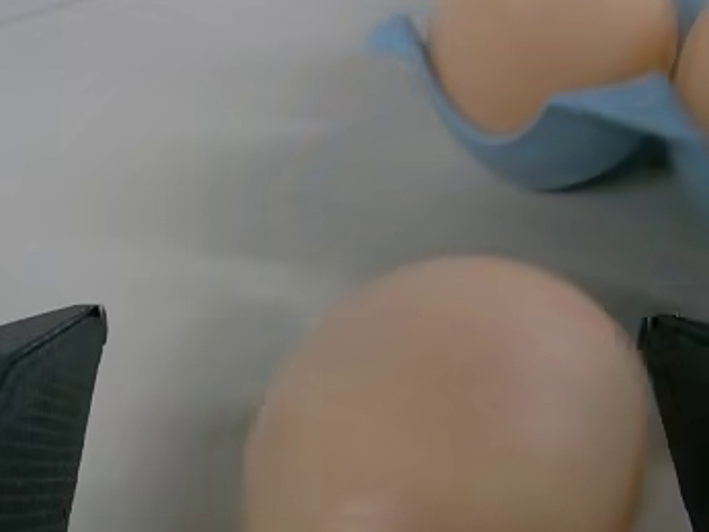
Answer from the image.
Estimate the distance from the camera to the spot at pixel 271,215.
15.0 centimeters

Tell me: the spot at pixel 435,314 or the spot at pixel 544,37, which is nearer the camera?
The spot at pixel 435,314

which of the spot at pixel 529,369 and the spot at pixel 550,54 does the camera see from farther away
The spot at pixel 550,54

